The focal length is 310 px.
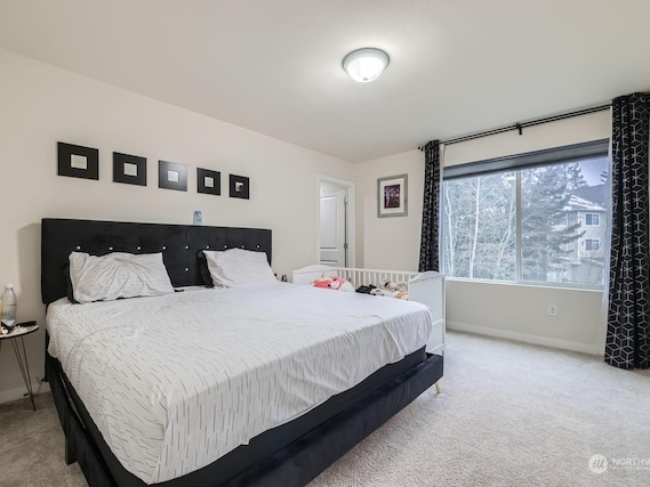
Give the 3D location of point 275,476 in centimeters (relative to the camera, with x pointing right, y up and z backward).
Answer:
(-17, -81, -106)

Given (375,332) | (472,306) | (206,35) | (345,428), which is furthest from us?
(472,306)

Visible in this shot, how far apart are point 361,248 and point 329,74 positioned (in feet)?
9.84

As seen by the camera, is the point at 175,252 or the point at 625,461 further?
the point at 175,252

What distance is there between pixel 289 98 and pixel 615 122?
9.82 feet

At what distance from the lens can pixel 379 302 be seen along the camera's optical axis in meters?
2.13

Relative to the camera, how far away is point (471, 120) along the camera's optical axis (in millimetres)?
3327

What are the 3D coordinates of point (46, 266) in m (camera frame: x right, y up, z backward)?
(-1.99, -0.16, -2.14)

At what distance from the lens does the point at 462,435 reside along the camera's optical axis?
1.77m

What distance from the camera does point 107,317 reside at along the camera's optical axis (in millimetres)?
1650

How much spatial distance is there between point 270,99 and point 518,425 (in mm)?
3077

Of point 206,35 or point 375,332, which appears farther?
point 206,35

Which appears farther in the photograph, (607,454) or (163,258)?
(163,258)

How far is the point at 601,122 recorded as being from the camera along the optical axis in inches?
120

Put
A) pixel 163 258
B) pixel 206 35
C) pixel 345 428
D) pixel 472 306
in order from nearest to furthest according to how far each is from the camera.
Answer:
pixel 345 428
pixel 206 35
pixel 163 258
pixel 472 306

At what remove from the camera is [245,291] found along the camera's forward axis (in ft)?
8.46

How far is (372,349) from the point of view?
5.26ft

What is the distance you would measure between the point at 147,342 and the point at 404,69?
2432 mm

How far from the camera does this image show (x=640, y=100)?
2729 mm

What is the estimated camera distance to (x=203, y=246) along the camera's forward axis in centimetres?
299

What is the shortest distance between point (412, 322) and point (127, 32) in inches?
101

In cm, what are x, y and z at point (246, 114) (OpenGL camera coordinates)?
(-81, 131, -311)

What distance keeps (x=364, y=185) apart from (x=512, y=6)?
3269mm
